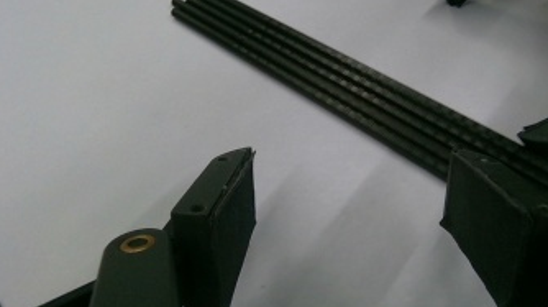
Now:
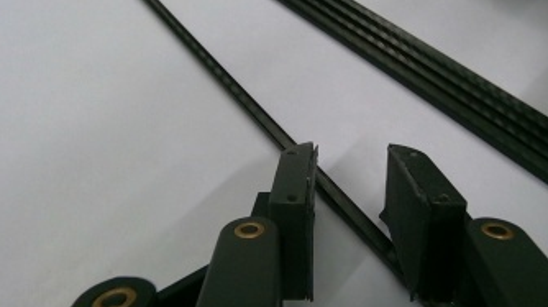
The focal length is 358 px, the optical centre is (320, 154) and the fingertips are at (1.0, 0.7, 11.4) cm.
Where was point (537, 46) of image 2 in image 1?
[502, 68]
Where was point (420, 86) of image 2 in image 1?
[385, 122]
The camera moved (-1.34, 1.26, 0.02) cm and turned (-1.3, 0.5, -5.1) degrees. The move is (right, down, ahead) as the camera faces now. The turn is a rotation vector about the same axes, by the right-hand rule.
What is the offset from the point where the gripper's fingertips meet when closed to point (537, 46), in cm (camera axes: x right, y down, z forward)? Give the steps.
Match in image 1: (502, 68)
Lens distortion: small
Without the rotation = (502, 68) rotated by (1.3, -0.5, 5.1) degrees = (506, 76)
Disparity in x = 506 − 537 = -31 px
Pixels from centre = 506 − 320 = 186 px
Depth = (focal length × move right − pixels from centre × move ahead) / disparity = (358 × (-1.34) − 186 × 0.02) / (-31) = (-479.72 − 3.72) / (-31) = -483.44 / (-31) = 15.6 cm
Right of the camera ≈ 9.6 cm
Down from the camera ≈ -4.8 cm
From the fingertips = (right, down, depth) − fingertips = (9.6, -4.8, 15.6) − (1.0, 0.7, 11.4) = (8.6, -5.5, 4.2) cm
Between the fingers? no
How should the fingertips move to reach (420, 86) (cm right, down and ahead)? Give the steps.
Match in image 1: (385, 122)
Lens distortion: small
Without the rotation = (385, 122) rotated by (1.3, -0.5, 5.1) degrees = (385, 120)
Disparity in x = 385 − 420 = -35 px
Pixels from centre = 385 − 320 = 65 px
Depth = (focal length × move right − pixels from centre × move ahead) / disparity = (358 × (-1.34) − 65 × 0.02) / (-35) = (-479.72 − 1.3) / (-35) = -481.02 / (-35) = 13.7 cm
Right of the camera = (x − centre x) × depth / focal length = (420 − 320) × 13.7 / 358 = 3.8 cm
Down from the camera = (y − centre y) × depth / focal length = (86 − 154) × 13.7 / 358 = -2.6 cm
From the fingertips = (right, down, depth) − fingertips = (3.8, -2.6, 13.7) − (1.0, 0.7, 11.4) = (2.8, -3.3, 2.3) cm
Between the fingers? no
